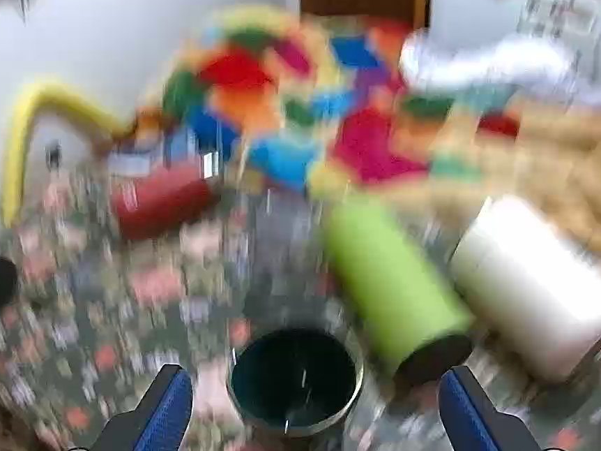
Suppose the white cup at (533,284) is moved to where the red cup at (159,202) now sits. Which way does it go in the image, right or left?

left

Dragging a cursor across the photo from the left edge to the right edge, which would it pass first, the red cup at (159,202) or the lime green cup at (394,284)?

the red cup

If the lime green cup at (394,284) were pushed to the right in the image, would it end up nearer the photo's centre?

no

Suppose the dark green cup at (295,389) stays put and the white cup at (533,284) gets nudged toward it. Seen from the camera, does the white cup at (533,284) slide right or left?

left

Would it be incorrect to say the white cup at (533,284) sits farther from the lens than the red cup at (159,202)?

yes

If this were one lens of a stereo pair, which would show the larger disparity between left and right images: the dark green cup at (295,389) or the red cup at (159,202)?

the dark green cup

